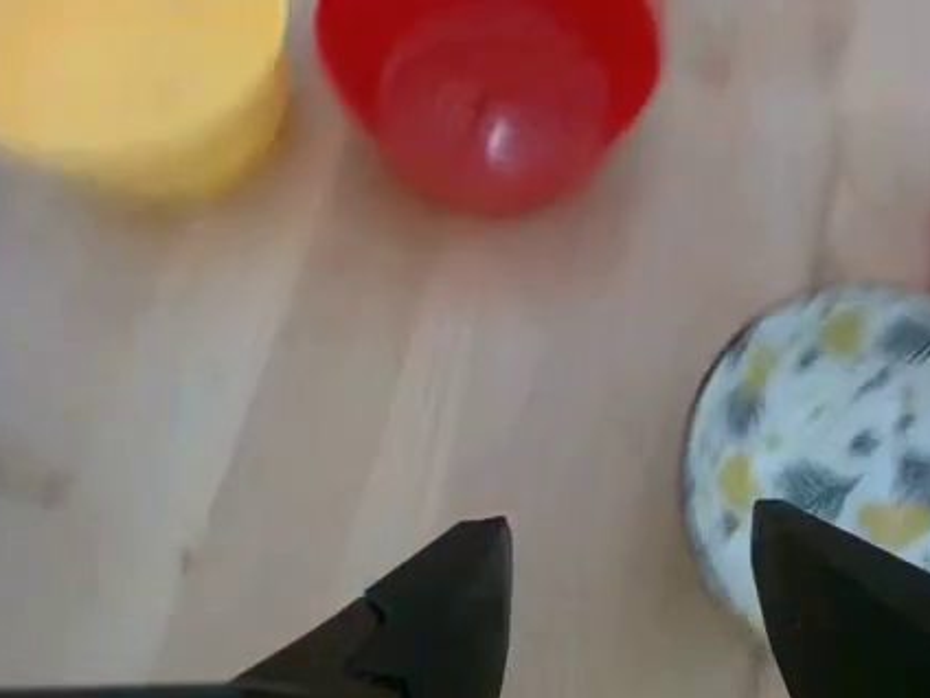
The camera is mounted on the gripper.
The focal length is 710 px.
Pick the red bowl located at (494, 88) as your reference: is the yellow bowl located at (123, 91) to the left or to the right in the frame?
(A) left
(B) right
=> A
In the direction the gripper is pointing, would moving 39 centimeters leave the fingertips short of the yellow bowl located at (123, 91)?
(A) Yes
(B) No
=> B
